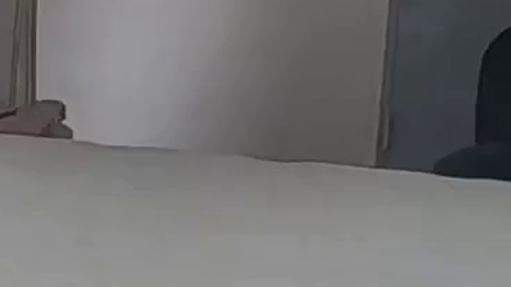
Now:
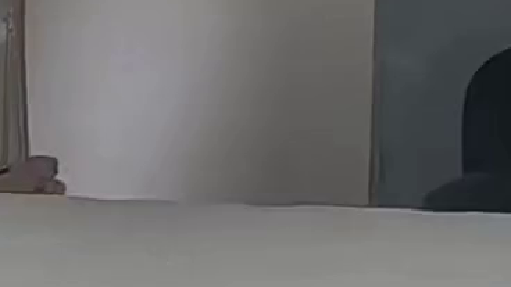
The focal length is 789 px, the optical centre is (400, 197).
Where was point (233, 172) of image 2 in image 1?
[243, 126]
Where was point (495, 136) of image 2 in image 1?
[508, 106]
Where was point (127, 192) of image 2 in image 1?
[134, 139]
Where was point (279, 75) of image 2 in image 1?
[293, 33]
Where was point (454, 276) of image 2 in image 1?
[469, 244]
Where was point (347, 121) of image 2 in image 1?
[359, 83]
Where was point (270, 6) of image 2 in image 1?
out of view
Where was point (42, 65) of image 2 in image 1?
[54, 11]
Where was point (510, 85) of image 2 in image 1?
out of view
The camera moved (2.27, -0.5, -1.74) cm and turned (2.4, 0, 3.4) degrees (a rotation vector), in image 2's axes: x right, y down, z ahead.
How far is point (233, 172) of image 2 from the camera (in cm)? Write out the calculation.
Same point in image 1: (243, 126)
Lens distortion: small
Without the rotation = (243, 126) rotated by (-2.4, 0, -3.4) degrees = (240, 169)
Disparity in x = 240 − 233 = 7 px, too small to triangulate
Depth ≈ 295.5 cm
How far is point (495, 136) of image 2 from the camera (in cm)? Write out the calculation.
Same point in image 1: (508, 106)
Lens distortion: small
Without the rotation = (508, 106) rotated by (-2.4, 0, -3.4) degrees = (503, 133)
Disparity in x = 503 − 495 = 8 px, too small to triangulate
Depth ≈ 200.8 cm
